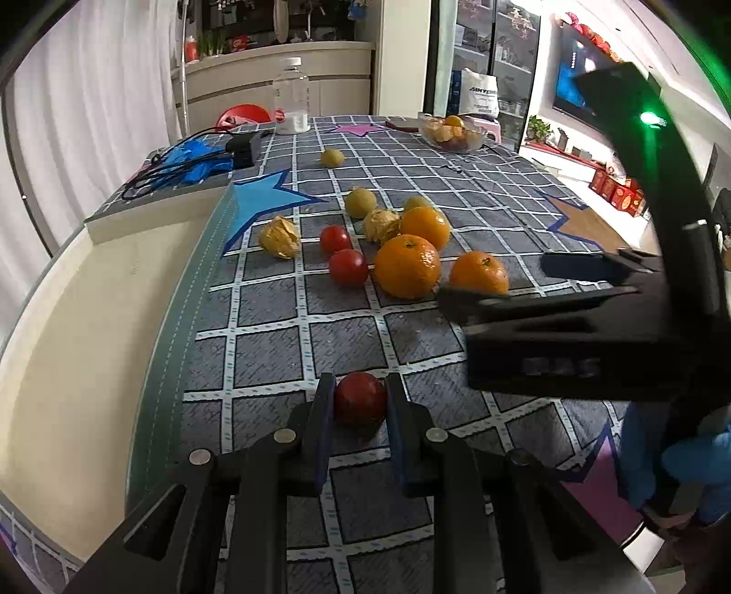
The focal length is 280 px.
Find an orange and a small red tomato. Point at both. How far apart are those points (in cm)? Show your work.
Orange: pixel (407, 269), depth ≈ 15.0 cm
Small red tomato: pixel (348, 269), depth ≈ 16.5 cm
Offset across the image ≈ 3.2 cm
Depth offset = 16.5 − 15.0 = 1.5 cm
Total distance = √(offset across the image² + depth offset²) = √(3.2² + 1.5²) = 3.5 cm
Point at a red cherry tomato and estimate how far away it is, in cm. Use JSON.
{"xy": [361, 399], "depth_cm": 10.7}
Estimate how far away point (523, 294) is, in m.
0.18
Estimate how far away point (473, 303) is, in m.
0.12
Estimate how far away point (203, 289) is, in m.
0.16
